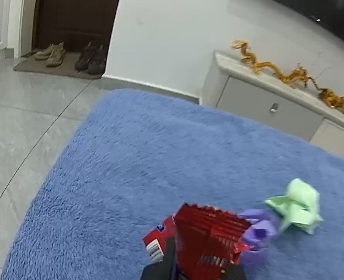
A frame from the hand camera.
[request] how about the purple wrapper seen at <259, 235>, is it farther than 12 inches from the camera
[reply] No.
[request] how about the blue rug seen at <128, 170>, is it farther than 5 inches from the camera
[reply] Yes.
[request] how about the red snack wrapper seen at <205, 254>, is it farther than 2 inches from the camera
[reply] Yes.
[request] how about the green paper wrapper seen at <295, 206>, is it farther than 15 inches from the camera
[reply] No.
